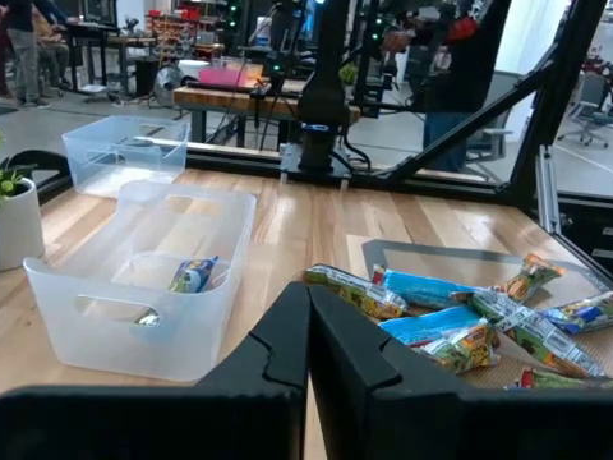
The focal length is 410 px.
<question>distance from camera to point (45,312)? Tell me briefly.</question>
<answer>Point (45,312) is at a depth of 0.265 m.</answer>
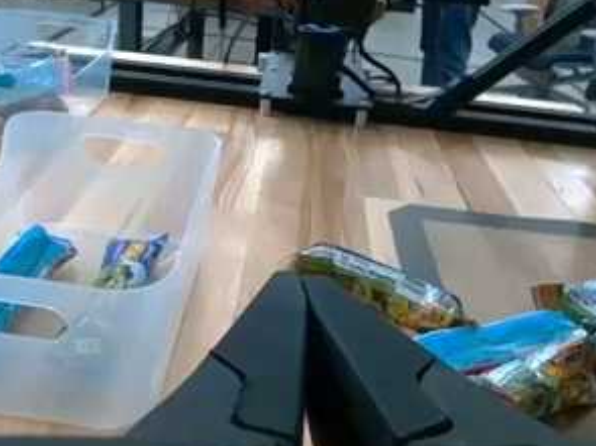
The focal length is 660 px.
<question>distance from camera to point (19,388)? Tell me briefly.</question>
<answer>Point (19,388) is at a depth of 0.288 m.</answer>
